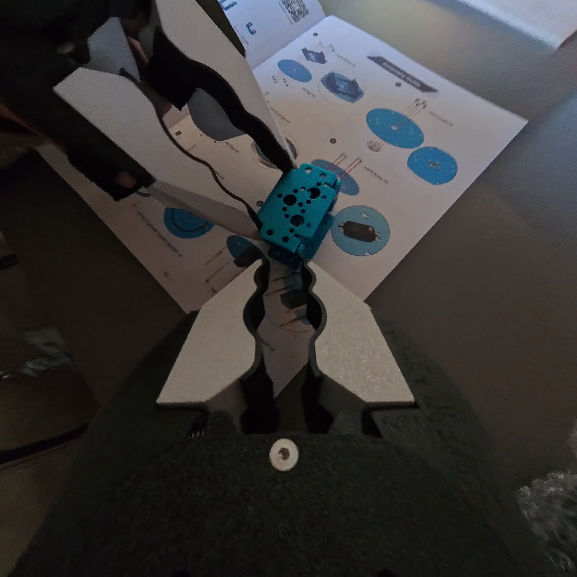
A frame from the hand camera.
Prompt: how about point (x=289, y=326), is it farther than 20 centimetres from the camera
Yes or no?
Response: No.

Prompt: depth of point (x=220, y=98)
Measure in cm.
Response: About 12.9 centimetres.

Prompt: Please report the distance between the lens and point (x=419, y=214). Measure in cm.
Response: About 17.1 centimetres.

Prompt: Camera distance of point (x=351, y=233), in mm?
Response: About 168 millimetres.

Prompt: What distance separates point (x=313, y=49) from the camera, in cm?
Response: About 22.5 centimetres.

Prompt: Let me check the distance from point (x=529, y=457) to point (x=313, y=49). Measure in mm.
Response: About 340 millimetres.

